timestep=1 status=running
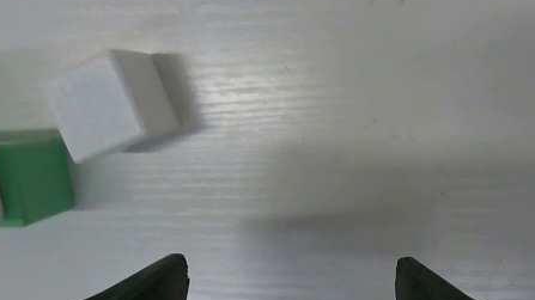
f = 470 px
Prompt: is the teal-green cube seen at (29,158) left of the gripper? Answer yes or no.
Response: Yes

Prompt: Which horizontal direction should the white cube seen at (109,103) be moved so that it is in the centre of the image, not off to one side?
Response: right

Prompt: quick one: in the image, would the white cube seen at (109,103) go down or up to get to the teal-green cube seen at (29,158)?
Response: down

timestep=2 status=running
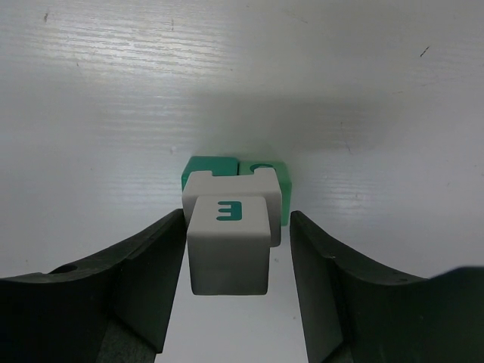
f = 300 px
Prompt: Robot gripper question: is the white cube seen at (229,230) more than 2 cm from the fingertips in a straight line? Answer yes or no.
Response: Yes

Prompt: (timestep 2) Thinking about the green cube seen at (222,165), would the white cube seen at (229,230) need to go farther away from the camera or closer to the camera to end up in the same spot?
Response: farther

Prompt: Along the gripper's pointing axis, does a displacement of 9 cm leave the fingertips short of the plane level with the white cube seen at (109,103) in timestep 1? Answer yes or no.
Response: No

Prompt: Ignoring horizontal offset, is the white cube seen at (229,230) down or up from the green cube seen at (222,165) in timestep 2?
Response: down

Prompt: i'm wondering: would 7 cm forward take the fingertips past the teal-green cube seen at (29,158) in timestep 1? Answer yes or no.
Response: Yes

